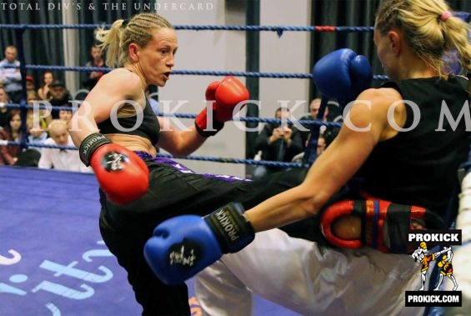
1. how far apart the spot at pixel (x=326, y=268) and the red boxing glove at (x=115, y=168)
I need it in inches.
26.6 in.
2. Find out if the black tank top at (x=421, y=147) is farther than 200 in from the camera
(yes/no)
No.
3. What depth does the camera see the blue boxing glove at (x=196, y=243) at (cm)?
223.1 cm.
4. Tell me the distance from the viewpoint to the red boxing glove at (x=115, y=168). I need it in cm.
241.6 cm.
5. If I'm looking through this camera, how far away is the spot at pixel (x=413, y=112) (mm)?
2231 mm.
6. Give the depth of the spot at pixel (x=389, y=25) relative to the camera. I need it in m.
2.338 m.
